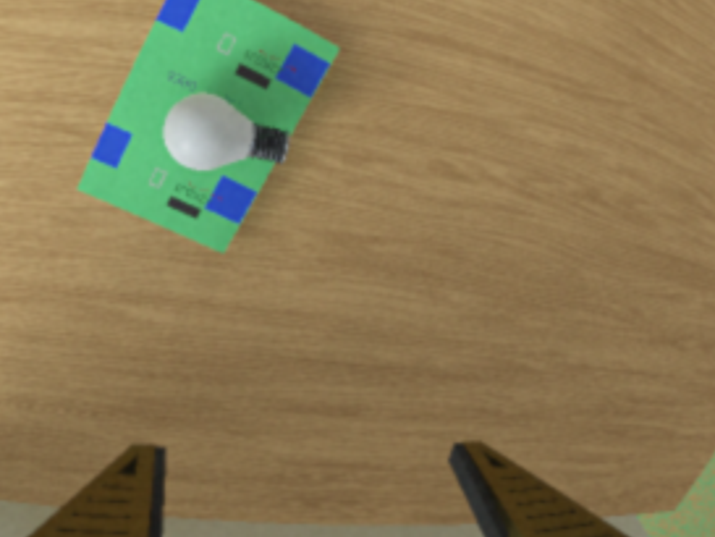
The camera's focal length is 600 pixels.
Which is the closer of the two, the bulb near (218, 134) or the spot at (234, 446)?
the bulb near (218, 134)

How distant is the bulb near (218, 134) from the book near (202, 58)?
69 millimeters

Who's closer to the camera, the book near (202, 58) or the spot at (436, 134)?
the book near (202, 58)

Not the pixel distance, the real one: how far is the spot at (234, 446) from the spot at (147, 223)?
248 millimeters

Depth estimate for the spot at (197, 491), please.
583 millimeters

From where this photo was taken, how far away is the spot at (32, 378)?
476 millimeters

